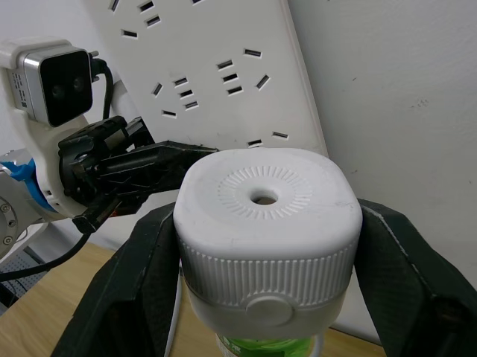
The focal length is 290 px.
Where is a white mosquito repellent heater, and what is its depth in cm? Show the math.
Location: (265, 223)
Endpoints: (179, 252), (355, 252)
Span in the image = 355 − 179 = 176 px
True span ≈ 4.9 cm
Depth = focal length × true span / span in the image = 290 × 4.9 / 176 = 8.1 cm
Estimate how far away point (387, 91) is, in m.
0.17
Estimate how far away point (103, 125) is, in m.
0.18
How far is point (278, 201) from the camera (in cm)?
8.9
